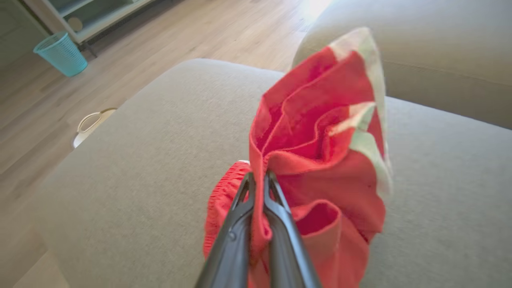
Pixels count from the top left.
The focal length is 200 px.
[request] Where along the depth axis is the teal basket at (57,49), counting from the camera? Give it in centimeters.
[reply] 130.5 centimeters
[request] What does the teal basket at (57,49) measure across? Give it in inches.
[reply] 8.6 inches
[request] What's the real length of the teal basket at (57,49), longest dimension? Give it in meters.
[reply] 0.341 meters
